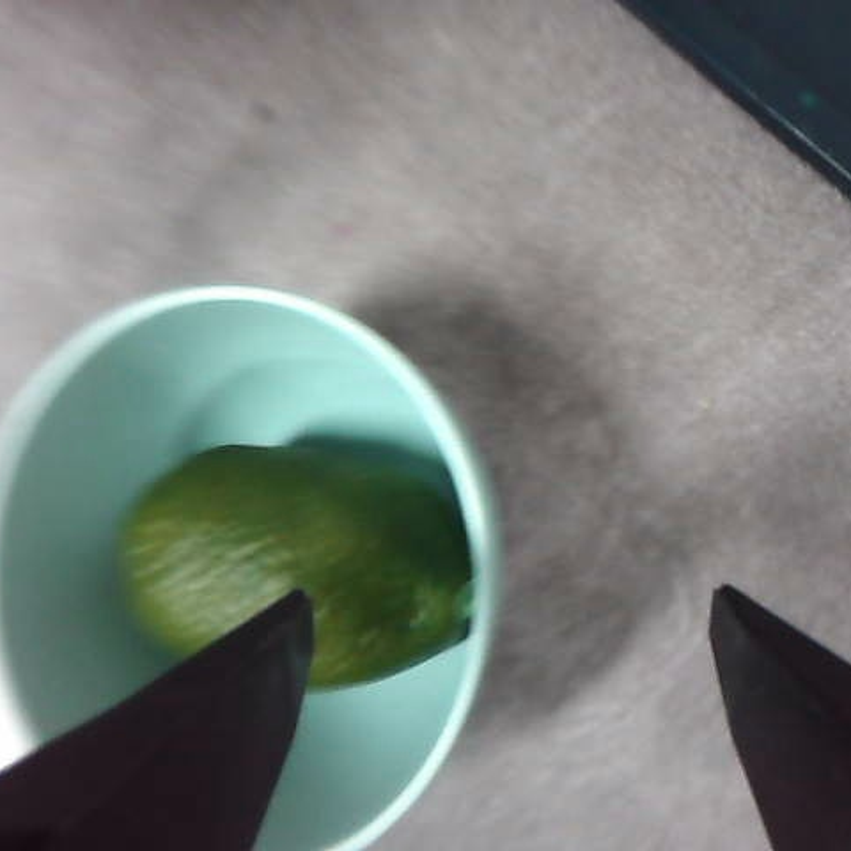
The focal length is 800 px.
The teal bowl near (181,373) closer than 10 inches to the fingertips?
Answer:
yes
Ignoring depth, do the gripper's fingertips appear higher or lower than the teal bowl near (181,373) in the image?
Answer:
lower
